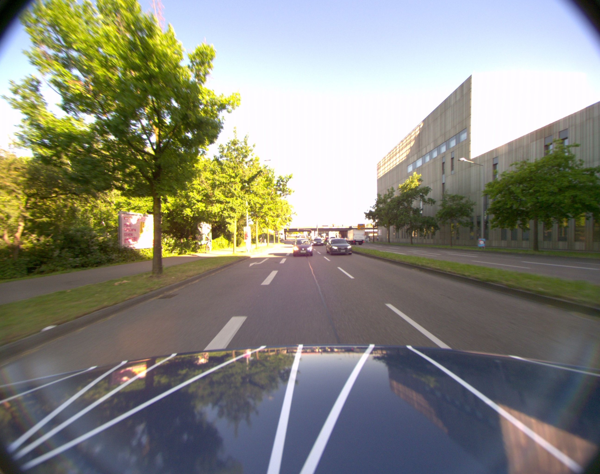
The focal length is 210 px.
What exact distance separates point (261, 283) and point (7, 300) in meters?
6.89

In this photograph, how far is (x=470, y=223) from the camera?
27.7m

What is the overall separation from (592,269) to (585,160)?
19047 millimetres

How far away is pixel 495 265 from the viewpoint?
1115 centimetres

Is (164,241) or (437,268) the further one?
(164,241)

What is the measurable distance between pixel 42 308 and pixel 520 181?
2767 centimetres

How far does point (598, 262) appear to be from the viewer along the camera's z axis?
43.9 ft

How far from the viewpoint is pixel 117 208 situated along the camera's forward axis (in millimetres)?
19374

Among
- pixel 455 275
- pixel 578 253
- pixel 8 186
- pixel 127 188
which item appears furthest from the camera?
pixel 578 253

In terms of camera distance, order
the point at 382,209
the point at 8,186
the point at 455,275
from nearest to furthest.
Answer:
the point at 455,275, the point at 8,186, the point at 382,209

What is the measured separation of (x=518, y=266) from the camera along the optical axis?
35.1 ft

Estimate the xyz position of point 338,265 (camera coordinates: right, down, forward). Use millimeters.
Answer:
(2125, 1493, 12160)

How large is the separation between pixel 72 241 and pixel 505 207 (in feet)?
108

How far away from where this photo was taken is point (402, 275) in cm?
846

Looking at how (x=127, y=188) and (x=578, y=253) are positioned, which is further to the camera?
(x=578, y=253)

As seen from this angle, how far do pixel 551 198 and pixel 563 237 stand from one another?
5.88 m

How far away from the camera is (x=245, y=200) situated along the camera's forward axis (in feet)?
54.3

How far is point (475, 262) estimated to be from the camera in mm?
12309

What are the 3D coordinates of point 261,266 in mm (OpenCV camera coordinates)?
(-2336, 1620, 12536)

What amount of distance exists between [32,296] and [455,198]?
3623 centimetres

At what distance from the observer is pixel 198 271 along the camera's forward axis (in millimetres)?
10342

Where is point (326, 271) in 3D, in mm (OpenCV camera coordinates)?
(1191, 1542, 10136)

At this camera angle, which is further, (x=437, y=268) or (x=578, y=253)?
(x=578, y=253)
